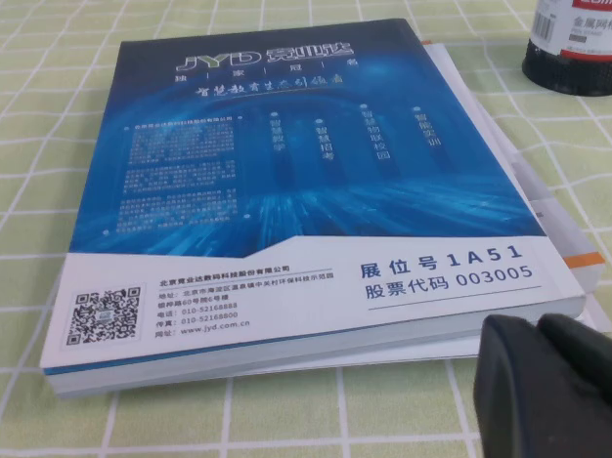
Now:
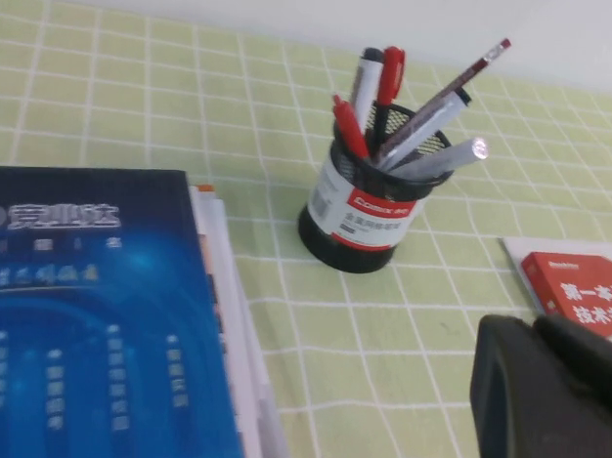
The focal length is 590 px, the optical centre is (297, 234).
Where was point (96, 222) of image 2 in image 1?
[334, 52]
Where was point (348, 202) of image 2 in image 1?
[574, 5]
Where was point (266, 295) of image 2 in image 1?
[500, 113]
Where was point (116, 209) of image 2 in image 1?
[349, 44]
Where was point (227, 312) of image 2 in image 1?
[465, 103]
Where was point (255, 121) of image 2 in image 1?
[462, 11]
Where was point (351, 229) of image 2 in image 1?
[582, 36]
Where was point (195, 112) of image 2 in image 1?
[403, 14]
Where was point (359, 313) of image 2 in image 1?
[606, 123]
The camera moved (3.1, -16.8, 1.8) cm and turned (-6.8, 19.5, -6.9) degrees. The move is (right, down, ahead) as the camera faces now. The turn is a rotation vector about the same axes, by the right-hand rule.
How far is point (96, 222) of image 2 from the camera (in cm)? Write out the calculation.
Same point in image 1: (334, 52)
Lens distortion: small
Corrected for the turn = (334, 52) rotated by (6.8, -19.5, 6.9) degrees = (154, -42)
Parallax in y = -42 - 222 = -264 px
Pixels from centre = -42 - 234 = -276 px
Depth = (focal length · move down - pixels from centre · move ahead) / parallax = (590 · (-16.8) - (-276) · 1.8) / (-264) = (-9912 - (-496.8)) / (-264) = -9415.2 / (-264) = 35.7 cm
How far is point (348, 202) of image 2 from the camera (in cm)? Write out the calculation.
Same point in image 1: (574, 5)
Lens distortion: small
Corrected for the turn = (574, 5) rotated by (6.8, -19.5, 6.9) degrees = (390, -30)
Parallax in y = -30 - 202 = -232 px
Pixels from centre = -30 - 234 = -264 px
Depth = (focal length · move down - pixels from centre · move ahead) / parallax = (590 · (-16.8) - (-264) · 1.8) / (-232) = (-9912 - (-475.2)) / (-232) = -9436.8 / (-232) = 40.7 cm
